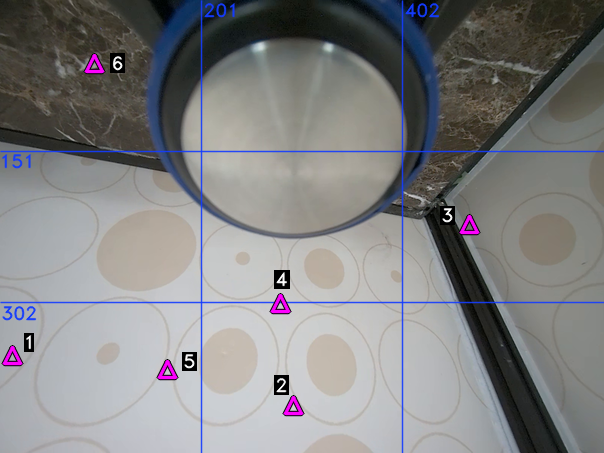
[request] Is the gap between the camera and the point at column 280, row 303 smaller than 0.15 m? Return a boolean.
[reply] False
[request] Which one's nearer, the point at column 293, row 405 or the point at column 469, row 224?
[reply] The point at column 293, row 405.
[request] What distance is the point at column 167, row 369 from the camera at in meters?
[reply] 0.241 m.
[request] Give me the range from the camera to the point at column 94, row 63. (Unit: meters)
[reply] 0.240 m.
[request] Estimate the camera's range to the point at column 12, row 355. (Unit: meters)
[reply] 0.216 m.
